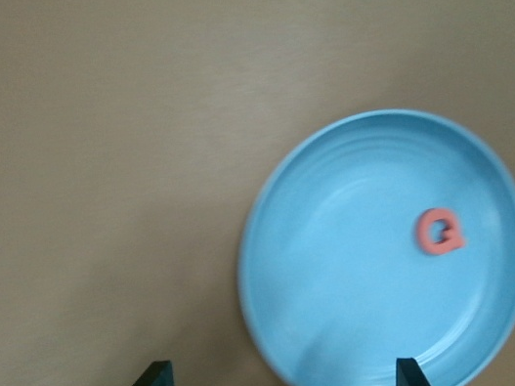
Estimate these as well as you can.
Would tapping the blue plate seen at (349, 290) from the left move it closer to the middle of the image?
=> no
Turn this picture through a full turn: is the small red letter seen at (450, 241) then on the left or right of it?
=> right
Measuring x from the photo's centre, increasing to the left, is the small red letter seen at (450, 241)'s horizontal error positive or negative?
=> negative
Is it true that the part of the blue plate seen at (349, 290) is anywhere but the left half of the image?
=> yes
